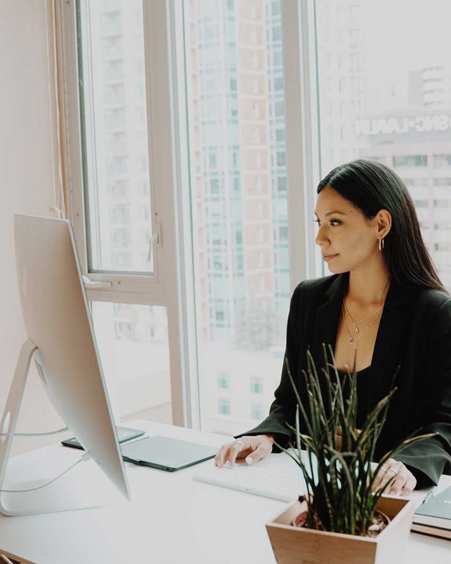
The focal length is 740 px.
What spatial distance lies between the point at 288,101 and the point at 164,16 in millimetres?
703

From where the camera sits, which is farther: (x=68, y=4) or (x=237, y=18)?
(x=68, y=4)

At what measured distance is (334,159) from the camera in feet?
8.45

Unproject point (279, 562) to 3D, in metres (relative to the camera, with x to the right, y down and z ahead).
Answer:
(0.08, 0.39, 1.03)

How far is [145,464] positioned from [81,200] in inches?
73.1

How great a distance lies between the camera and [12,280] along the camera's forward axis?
10.4ft

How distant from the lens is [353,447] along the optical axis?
1.02 m

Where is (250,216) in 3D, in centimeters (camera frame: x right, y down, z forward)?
(9, -25, 278)

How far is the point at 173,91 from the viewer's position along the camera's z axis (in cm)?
293

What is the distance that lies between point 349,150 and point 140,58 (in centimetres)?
108

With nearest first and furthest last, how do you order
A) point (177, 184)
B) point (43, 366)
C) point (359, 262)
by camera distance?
point (43, 366)
point (359, 262)
point (177, 184)

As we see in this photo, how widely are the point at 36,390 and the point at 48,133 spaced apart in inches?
45.6

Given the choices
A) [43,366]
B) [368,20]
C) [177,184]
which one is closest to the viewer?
[43,366]

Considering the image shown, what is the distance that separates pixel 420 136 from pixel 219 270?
37.4 inches

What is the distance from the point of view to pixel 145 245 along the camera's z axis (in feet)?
10.3

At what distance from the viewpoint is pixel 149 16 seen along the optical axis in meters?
2.96

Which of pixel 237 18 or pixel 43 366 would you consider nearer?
pixel 43 366

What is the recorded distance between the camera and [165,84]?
2930mm

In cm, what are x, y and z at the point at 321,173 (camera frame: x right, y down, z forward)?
(34, -38, 261)

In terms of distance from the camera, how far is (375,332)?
2.00 m

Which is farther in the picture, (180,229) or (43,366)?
(180,229)

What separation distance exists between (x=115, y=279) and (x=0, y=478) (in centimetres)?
178

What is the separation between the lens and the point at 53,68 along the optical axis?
131 inches
